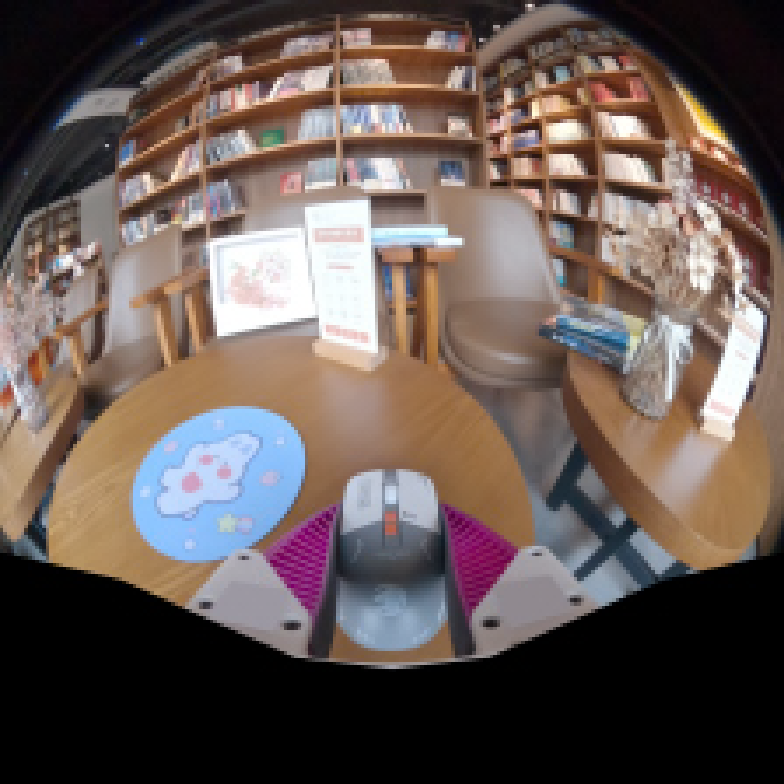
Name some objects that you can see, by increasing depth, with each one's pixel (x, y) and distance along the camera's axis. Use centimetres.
- round blue mouse pad: [215, 484]; 24.1 cm
- white sign with wooden base: [341, 250]; 34.2 cm
- book: [582, 344]; 42.7 cm
- book: [607, 323]; 44.3 cm
- white picture frame: [257, 278]; 76.4 cm
- brown leather chair: [267, 211]; 85.1 cm
- brown leather chair: [495, 299]; 96.0 cm
- book: [449, 173]; 153.8 cm
- book: [292, 180]; 156.2 cm

